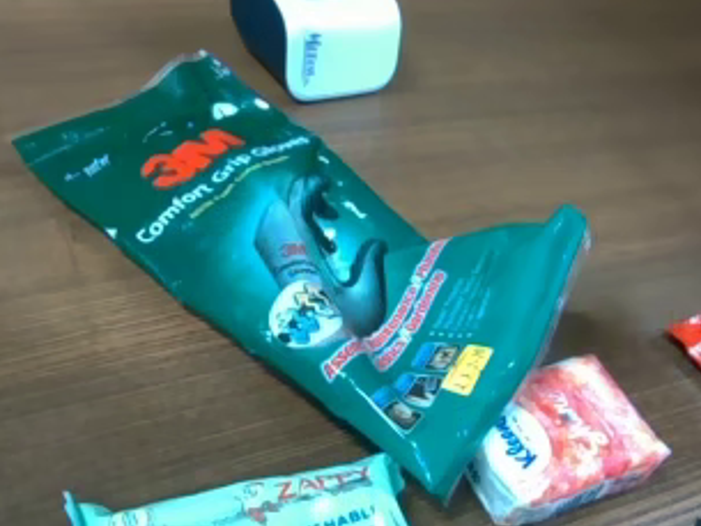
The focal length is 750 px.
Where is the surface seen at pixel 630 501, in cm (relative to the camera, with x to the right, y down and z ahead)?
(11.2, 9.6, 30.3)

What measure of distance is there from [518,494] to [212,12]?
0.461m

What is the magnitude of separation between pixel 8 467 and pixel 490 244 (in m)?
0.218

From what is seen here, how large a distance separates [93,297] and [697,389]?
28.7cm

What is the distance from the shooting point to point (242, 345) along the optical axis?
318 mm

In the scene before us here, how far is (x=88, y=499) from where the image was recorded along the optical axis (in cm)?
26.1

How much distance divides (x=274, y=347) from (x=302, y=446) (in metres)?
0.041

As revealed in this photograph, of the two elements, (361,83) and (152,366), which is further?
(361,83)

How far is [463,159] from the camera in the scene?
1.584 feet

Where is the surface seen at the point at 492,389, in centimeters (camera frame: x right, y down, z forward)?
(5.2, 4.7, 28.0)

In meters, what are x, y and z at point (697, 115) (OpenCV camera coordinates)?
(0.266, -0.113, 0.590)

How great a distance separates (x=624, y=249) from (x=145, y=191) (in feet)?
0.886

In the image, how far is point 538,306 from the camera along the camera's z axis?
0.299m

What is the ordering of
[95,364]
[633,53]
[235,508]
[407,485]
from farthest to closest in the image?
[633,53] → [95,364] → [407,485] → [235,508]

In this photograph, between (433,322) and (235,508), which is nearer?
(235,508)

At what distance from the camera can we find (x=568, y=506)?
0.285m

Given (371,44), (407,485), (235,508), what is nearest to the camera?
(235,508)

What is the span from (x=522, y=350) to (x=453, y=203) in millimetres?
169

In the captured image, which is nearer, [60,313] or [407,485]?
[407,485]

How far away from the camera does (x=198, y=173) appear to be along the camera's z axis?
379 mm

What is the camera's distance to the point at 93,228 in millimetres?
374

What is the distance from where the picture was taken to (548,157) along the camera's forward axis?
0.503 metres

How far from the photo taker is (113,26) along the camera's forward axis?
548 mm
